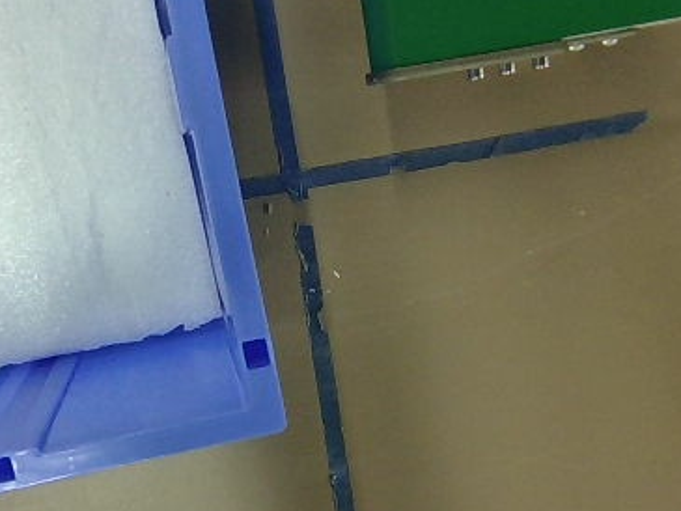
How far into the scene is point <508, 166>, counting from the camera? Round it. It's 45 cm away.
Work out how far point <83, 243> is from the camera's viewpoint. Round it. The depth is 38 cm.
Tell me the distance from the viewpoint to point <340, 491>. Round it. The camera is 46 cm from point <340, 491>.
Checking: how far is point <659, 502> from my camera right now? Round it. It's 50 cm away.
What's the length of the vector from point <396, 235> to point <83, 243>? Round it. roughly 16 cm
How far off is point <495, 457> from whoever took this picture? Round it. That's 47 cm.
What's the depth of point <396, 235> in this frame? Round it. 44 cm or so.
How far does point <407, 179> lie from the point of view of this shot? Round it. It's roughly 44 cm from the lens.
